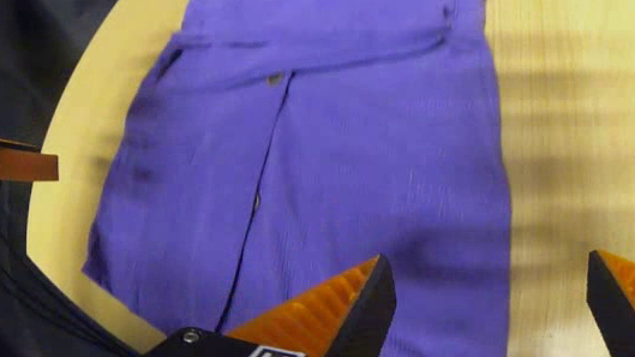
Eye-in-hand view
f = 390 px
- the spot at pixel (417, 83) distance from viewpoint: 0.275m.
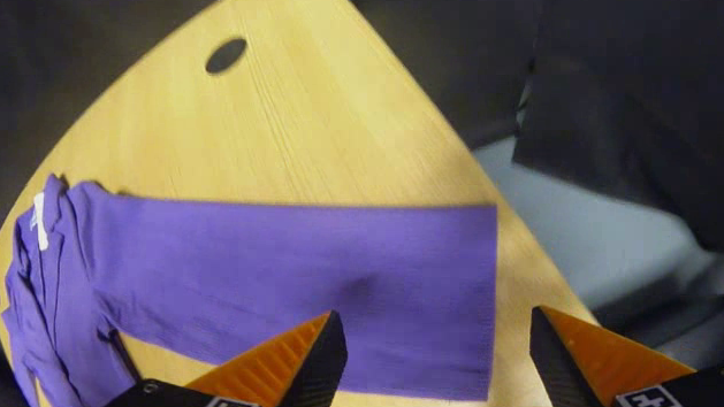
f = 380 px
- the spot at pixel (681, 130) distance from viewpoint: 0.435m.
